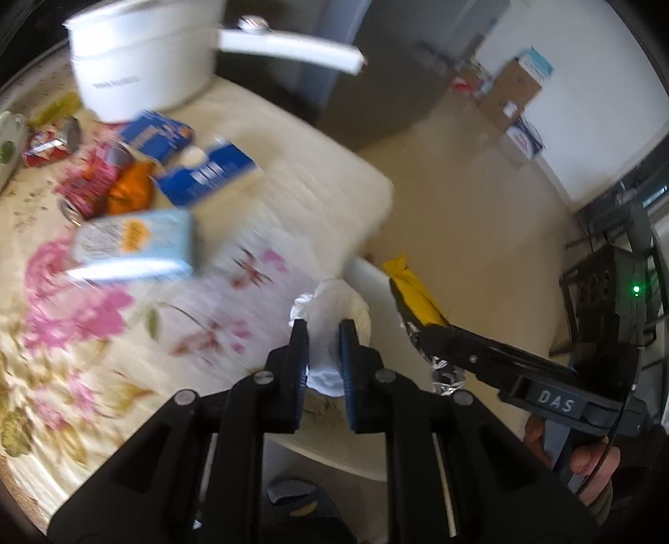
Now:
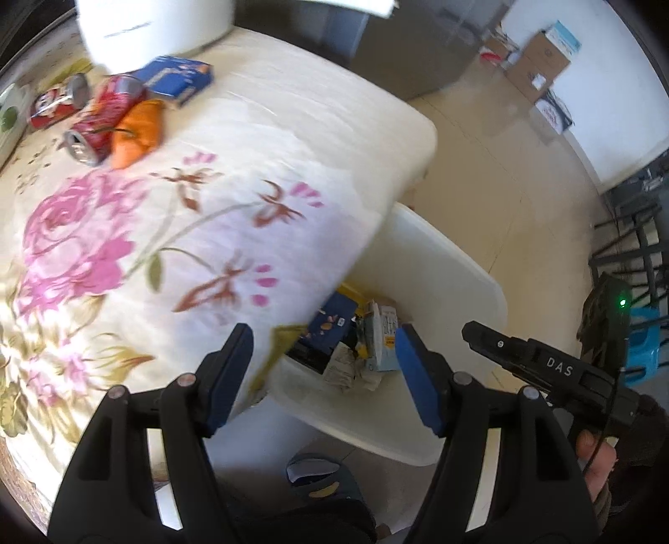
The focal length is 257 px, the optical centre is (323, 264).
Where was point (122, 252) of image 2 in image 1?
[123, 304]
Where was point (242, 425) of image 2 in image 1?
hidden
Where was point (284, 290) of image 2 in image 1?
[257, 340]
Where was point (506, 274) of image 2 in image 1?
[472, 303]
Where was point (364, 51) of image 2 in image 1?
[334, 101]
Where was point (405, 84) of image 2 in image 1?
[375, 126]
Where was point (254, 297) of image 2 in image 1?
[233, 346]
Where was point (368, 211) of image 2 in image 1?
[325, 274]
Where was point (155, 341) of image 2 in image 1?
[155, 379]
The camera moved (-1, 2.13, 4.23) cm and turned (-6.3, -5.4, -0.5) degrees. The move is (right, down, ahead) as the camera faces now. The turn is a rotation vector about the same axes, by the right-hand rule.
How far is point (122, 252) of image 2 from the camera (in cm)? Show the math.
Same point in image 1: (123, 304)
Lens distortion: too large to triangulate
Estimated depth: about 13.6 cm
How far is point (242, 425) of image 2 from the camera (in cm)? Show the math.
Same point in image 1: hidden, so can't triangulate
Estimated depth: about 38.0 cm
